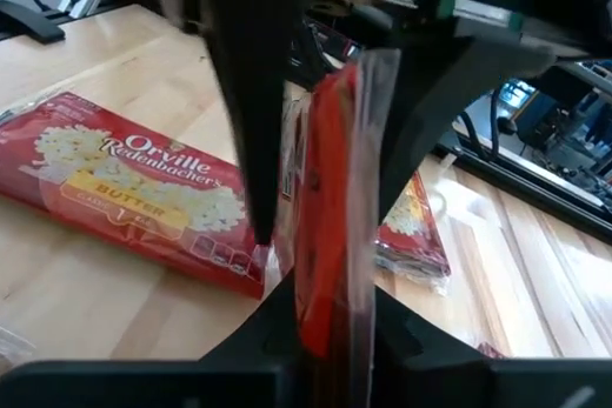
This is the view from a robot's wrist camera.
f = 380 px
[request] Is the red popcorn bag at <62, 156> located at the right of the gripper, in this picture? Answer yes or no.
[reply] No.
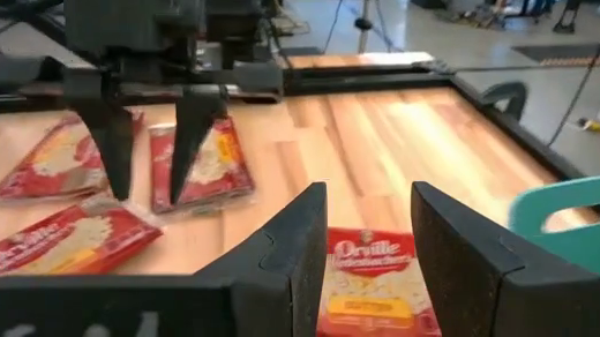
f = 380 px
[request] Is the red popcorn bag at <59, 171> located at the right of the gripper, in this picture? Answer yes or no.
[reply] No.
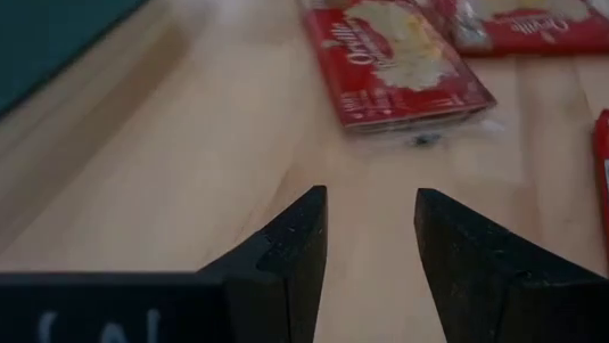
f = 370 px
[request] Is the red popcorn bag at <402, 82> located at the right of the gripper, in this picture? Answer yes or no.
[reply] Yes.
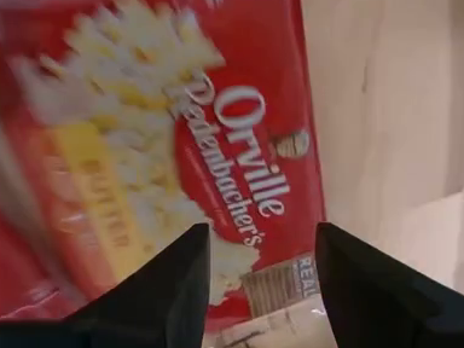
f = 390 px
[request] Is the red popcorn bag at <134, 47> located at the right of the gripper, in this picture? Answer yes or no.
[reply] No.
